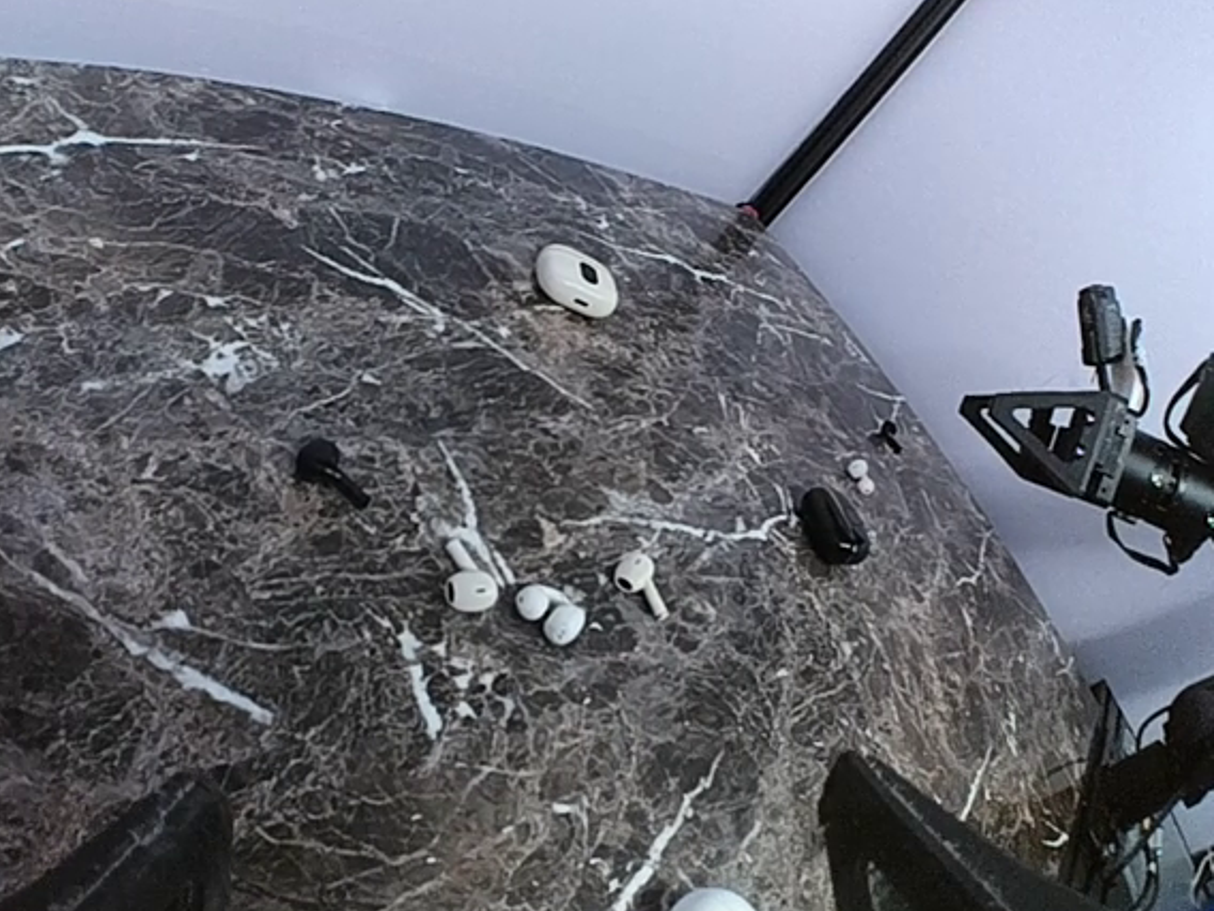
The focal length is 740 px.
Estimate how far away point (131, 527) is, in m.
0.211
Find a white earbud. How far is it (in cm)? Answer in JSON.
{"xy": [637, 565], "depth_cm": 30.7}
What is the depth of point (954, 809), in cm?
33.2
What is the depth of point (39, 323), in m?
0.235
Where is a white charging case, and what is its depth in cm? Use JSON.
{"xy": [576, 281], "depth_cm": 42.3}
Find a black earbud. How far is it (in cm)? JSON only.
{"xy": [319, 458], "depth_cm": 25.5}
